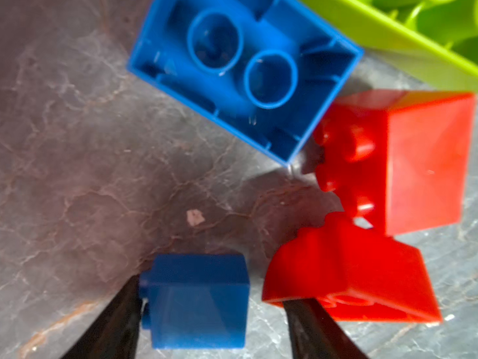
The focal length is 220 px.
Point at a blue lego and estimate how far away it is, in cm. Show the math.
Location: (193, 288)
Edges: (146, 301), (248, 301)
Size in pixels = 248 − 146 = 102 px
Real size ≈ 3.9 cm
Distance from the camera = focal length × real size / size in pixels = 220 × 3.9 / 102 = 8.4 cm
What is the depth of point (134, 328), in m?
0.086
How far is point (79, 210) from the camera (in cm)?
8.9
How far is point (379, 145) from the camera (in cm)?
5.4
